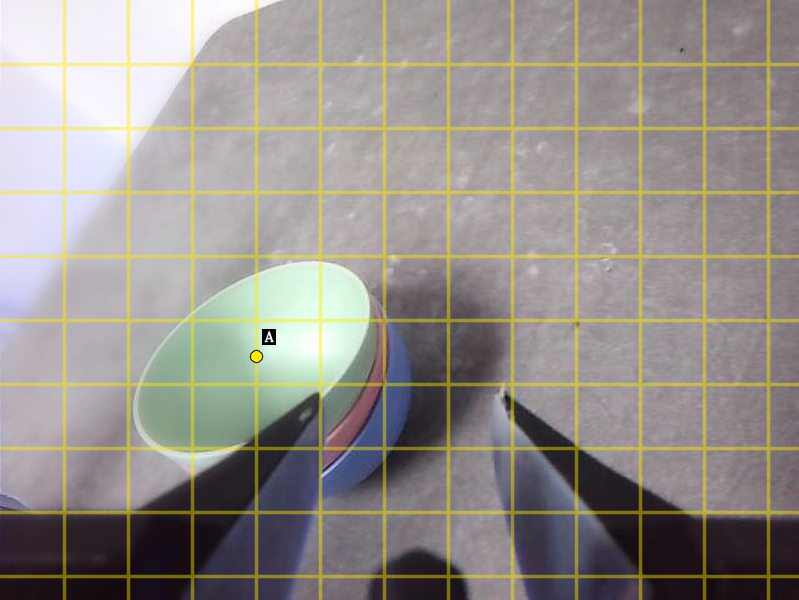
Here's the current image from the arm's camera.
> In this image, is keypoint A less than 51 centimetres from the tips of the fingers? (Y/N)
Y
